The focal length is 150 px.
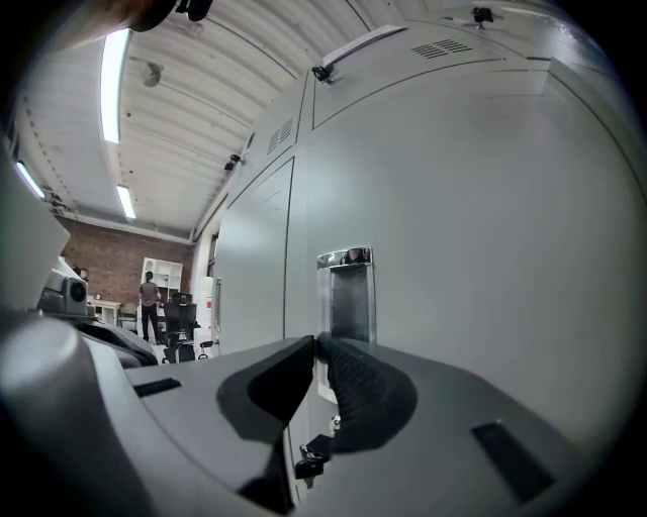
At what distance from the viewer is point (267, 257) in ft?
0.545

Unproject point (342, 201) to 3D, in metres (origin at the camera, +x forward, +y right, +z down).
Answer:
(0.113, 0.014, -0.045)

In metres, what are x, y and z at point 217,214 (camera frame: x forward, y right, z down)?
(2.363, -1.892, -0.806)

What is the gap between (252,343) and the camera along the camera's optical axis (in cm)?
16.2

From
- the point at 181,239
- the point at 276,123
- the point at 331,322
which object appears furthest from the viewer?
the point at 181,239

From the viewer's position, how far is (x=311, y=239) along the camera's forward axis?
0.126 metres

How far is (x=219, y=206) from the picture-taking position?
223.7 cm

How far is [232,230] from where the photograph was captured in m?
0.270

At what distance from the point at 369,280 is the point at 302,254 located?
6.3 cm

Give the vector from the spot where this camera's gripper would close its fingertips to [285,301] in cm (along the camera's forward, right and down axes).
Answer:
(2.8, -2.8, -1.5)

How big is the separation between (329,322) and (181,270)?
4574 mm

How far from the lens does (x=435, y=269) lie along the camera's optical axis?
0.068m

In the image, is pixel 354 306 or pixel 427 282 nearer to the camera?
pixel 427 282

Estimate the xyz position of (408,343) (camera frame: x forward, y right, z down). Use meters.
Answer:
(0.068, 0.045, 0.044)

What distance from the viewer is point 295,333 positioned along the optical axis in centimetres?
12.0

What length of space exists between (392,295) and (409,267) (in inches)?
0.71

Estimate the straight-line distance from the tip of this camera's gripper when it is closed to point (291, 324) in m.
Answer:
0.028

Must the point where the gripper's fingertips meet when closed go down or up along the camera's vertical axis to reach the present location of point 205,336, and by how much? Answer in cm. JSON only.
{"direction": "down", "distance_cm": 58.6}

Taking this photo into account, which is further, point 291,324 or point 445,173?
point 291,324

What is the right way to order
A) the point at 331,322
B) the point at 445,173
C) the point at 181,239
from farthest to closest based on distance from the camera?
the point at 181,239 → the point at 331,322 → the point at 445,173

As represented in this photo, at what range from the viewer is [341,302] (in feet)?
0.367

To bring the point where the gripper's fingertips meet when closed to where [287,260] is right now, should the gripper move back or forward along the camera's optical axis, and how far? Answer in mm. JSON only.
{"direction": "forward", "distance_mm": 36}

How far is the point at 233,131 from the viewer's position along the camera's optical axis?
124.9 centimetres

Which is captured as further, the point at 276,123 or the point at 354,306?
the point at 276,123

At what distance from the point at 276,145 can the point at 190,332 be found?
2.517 metres

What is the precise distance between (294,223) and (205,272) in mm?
3773

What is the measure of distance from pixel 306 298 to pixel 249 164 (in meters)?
0.348
